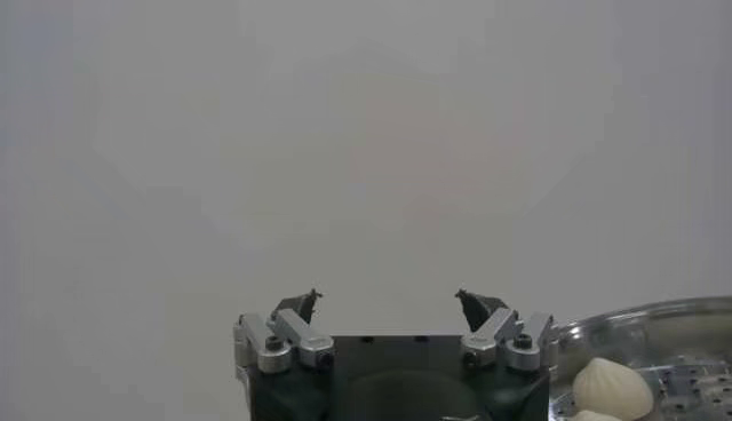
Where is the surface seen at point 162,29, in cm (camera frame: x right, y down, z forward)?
(-27.1, -24.2, 49.3)

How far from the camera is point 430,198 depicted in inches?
20.77

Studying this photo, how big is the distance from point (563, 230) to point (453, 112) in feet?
0.758

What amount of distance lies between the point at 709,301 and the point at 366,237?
0.400 meters

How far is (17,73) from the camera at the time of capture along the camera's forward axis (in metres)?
0.493

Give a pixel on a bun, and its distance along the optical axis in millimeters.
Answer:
(612, 388), 394 millimeters

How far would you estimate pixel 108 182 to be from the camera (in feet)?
1.656

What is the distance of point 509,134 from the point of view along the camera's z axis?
0.526 m

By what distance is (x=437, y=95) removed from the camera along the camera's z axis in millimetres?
519

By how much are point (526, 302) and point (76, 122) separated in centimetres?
66.9

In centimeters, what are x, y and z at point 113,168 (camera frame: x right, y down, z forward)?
(-34.3, -5.8, 50.3)

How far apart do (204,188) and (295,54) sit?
0.716 ft

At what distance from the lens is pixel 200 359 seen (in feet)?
1.716

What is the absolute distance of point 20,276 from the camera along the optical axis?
0.514 metres

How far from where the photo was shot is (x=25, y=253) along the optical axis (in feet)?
1.680
